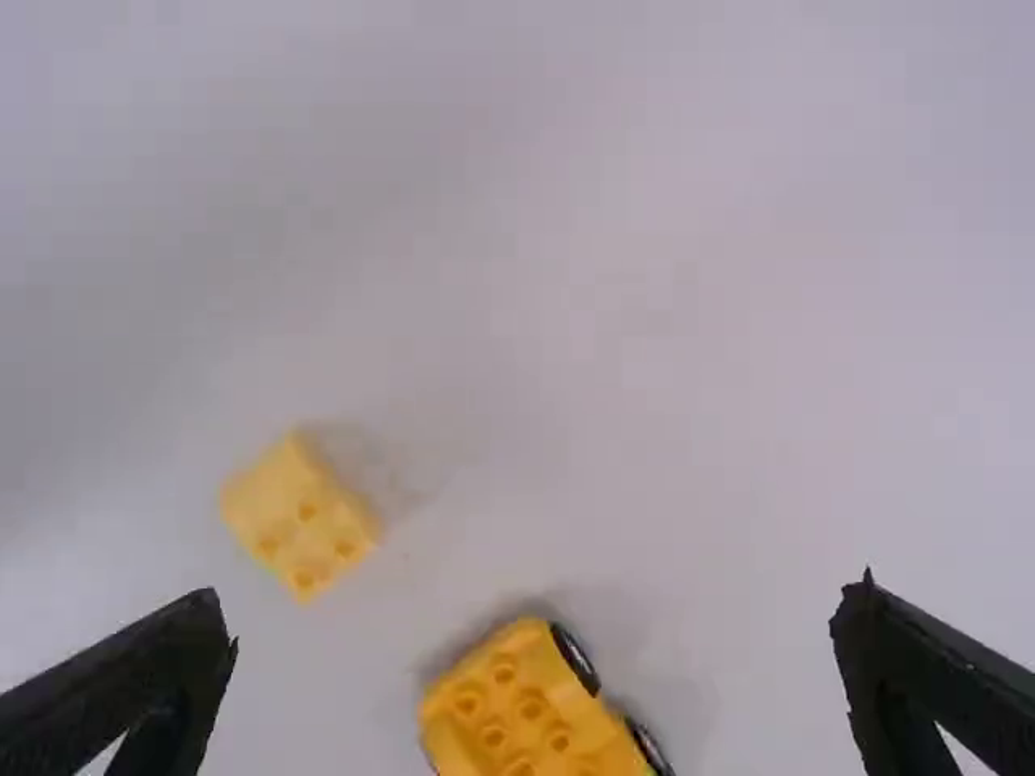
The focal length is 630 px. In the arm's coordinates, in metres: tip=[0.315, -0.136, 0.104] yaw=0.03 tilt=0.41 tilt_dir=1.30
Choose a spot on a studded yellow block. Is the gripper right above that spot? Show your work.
Studded yellow block: pixel (301, 518)
Spot straight below the gripper: (487, 465)
Gap right in the image ~ -0.059 m
Gap up in the image ~ -0.010 m
Image right, in the arm's axes = (cos(yaw), sin(yaw)) = (cos(0.03), sin(0.03)) = (1.000, 0.030)
Image up, in the arm's axes = (-sin(yaw), cos(yaw)) = (-0.030, 1.000)
Move = gap right * image right + gap up * image up = -0.059 * (1.000, 0.030) + (-0.010) * (-0.030, 1.000) = (-0.059, -0.012) m
Target = tip + move = (0.315, -0.136) + (-0.059, -0.012) = (0.256, -0.148) m
Distance to move = sqrt((-0.059)**2 + (-0.012)**2) = 0.060 m
Lined up (within 0.02 m)? 0.060 >= 0.02, so no
